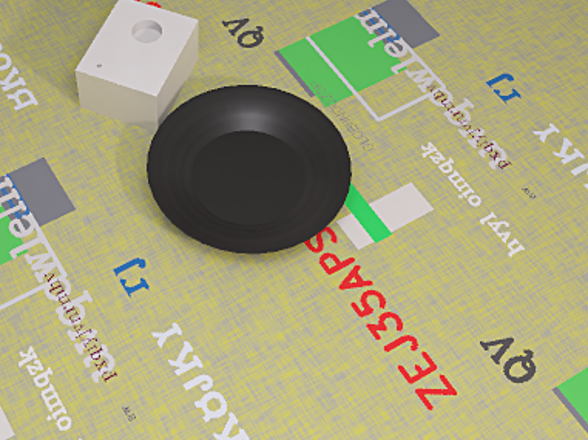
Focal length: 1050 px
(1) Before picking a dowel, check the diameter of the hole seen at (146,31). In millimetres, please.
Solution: 27
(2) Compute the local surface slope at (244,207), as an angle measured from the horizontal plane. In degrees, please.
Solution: 0
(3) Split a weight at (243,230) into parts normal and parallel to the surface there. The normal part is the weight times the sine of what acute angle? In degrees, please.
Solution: 65
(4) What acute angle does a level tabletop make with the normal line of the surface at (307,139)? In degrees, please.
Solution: 63
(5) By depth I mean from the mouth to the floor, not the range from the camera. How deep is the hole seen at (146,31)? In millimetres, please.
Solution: 11
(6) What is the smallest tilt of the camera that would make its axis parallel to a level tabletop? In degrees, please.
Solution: 58
